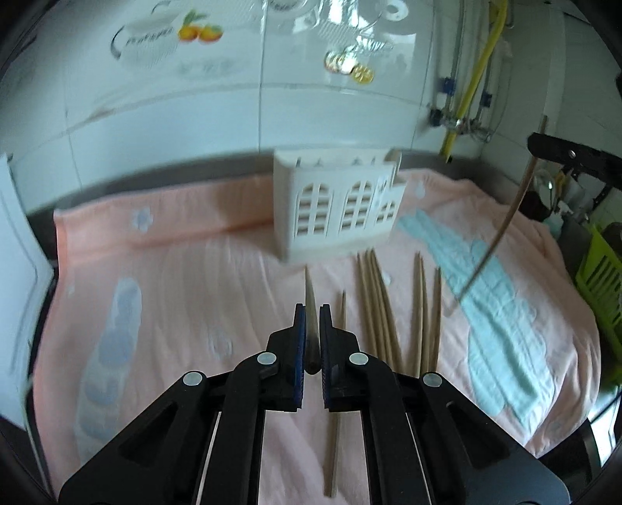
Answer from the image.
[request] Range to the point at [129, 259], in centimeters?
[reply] Roughly 29.8 centimeters.
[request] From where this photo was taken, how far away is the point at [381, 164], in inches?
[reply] Roughly 10.9 inches.
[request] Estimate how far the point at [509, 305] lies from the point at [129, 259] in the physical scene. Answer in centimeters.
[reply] Roughly 62.7 centimeters.
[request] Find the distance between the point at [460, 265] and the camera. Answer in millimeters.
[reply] Roughly 363 millimeters.
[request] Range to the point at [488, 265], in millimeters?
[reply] Roughly 367 millimeters.
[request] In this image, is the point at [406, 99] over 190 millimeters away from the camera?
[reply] Yes.
